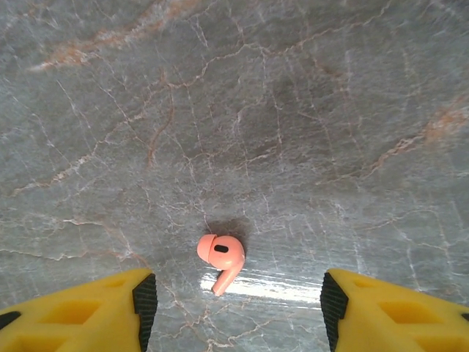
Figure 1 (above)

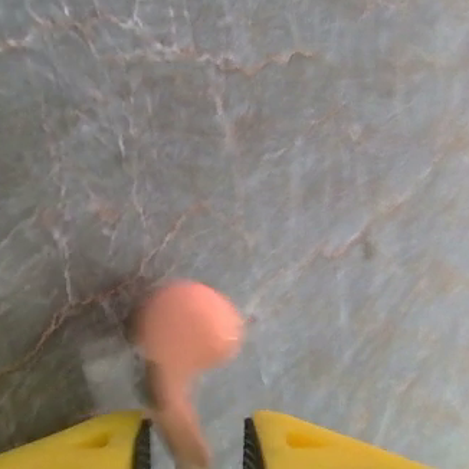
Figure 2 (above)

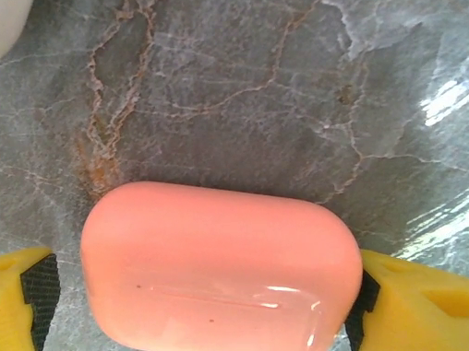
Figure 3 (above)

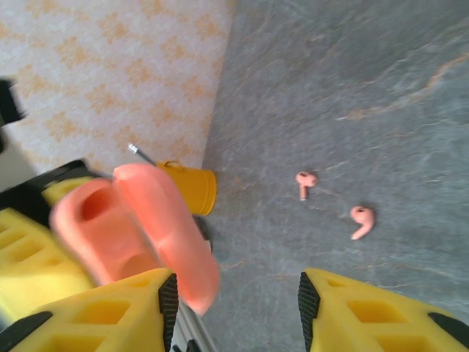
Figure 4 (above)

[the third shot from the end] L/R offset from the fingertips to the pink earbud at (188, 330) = left: 2 mm
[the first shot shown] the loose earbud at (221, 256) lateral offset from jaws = left: 7 mm
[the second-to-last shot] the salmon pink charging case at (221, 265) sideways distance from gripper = right: 4 mm
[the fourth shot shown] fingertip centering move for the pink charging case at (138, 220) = left: 37 mm, up: 11 mm
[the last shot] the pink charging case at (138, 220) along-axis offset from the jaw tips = 19 mm
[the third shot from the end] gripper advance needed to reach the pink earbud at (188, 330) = 11 mm
